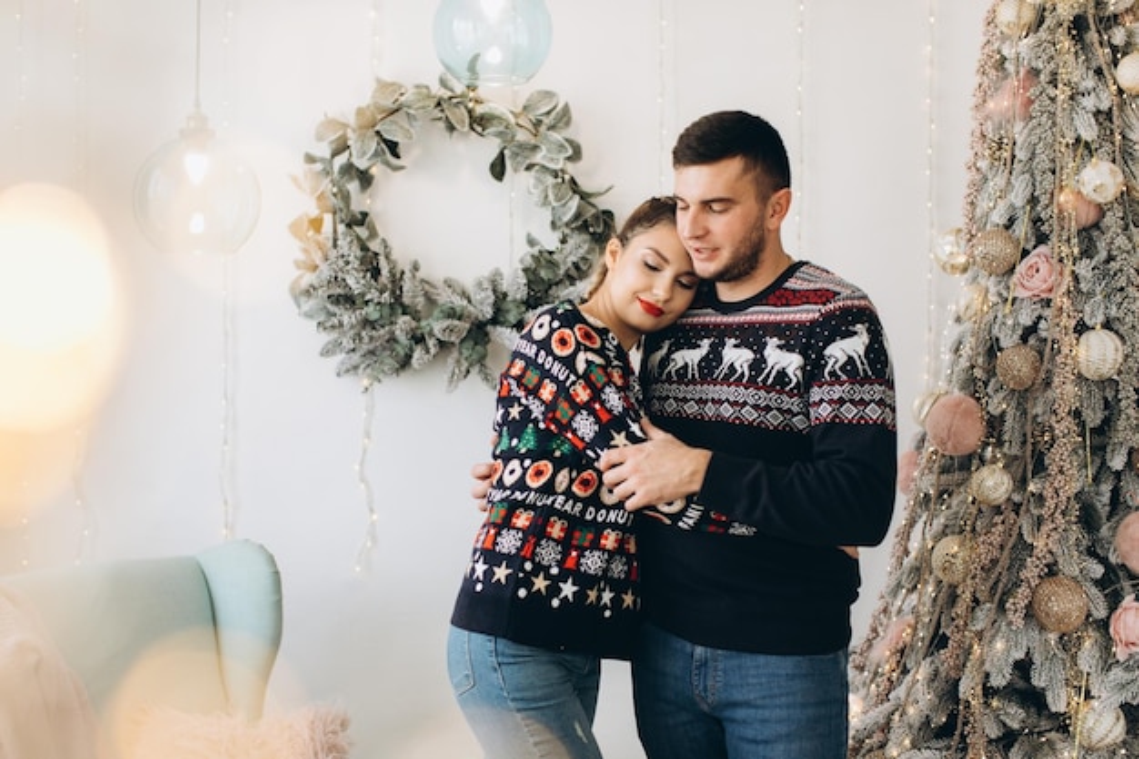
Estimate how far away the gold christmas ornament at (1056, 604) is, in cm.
209.2
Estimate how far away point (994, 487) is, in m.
2.150
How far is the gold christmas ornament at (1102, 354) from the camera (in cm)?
207.3
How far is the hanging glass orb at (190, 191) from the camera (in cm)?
241.4
